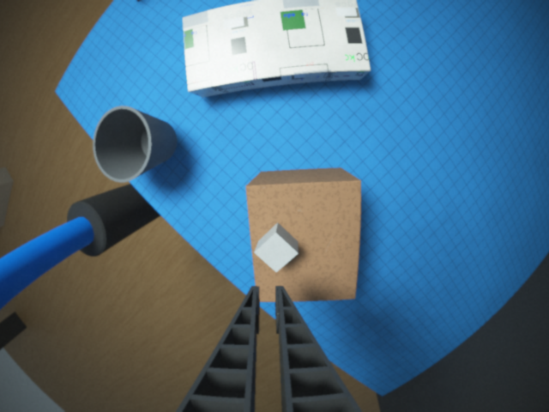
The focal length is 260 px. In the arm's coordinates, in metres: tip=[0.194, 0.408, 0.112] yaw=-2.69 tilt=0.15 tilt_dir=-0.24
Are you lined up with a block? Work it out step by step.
Block: pixel (277, 247)
Spot straight below the gripper: (273, 263)
Offset right in the image ~ 0.003 m
Offset up in the image ~ 0.013 m
Image right, in the arm's axes = (cos(yaw), sin(yaw)) = (cos(-2.69), sin(-2.69)) = (-0.900, -0.436)
Image up, in the arm's axes = (-sin(yaw), cos(yaw)) = (0.436, -0.900)
Move = offset right * image right + offset up * image up = 0.003 * (-0.900, -0.436) + 0.013 * (0.436, -0.900) = (0.003, -0.013) m
Goal = tip + move = (0.194, 0.408) + (0.003, -0.013) = (0.197, 0.395) m
Distance to move = sqrt(0.003**2 + (-0.013)**2) = 0.013 m
Lined up (within 0.02 m)? 0.013 < 0.02, so yes
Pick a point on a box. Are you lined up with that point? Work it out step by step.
Box: pixel (315, 228)
Spot straight below the gripper: (273, 263)
Offset right in the image ~ 0.032 m
Offset up in the image ~ 0.020 m
Image right, in the arm's axes = (cos(yaw), sin(yaw)) = (cos(-2.69), sin(-2.69)) = (-0.900, -0.436)
Image up, in the arm's axes = (-sin(yaw), cos(yaw)) = (0.436, -0.900)
Move = offset right * image right + offset up * image up = 0.032 * (-0.900, -0.436) + 0.020 * (0.436, -0.900) = (-0.020, -0.032) m
Goal = tip + move = (0.194, 0.408) + (-0.020, -0.032) = (0.174, 0.376) m
Distance to move = sqrt((-0.020)**2 + (-0.032)**2) = 0.038 m
Lined up (within 0.02 m)? 0.038 >= 0.02, so no
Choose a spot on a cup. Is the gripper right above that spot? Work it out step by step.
Cup: pixel (131, 142)
Spot straight below the gripper: (273, 263)
Offset right in the image ~ -0.180 m
Offset up in the image ~ 0.095 m
Image right, in the arm's axes = (cos(yaw), sin(yaw)) = (cos(-2.69), sin(-2.69)) = (-0.900, -0.436)
Image up, in the arm's axes = (-sin(yaw), cos(yaw)) = (0.436, -0.900)
Move = offset right * image right + offset up * image up = -0.180 * (-0.900, -0.436) + 0.095 * (0.436, -0.900) = (0.203, -0.007) m
Goal = tip + move = (0.194, 0.408) + (0.203, -0.007) = (0.397, 0.401) m
Distance to move = sqrt(0.203**2 + (-0.007)**2) = 0.203 m
Lined up (within 0.02 m)? 0.203 >= 0.02, so no
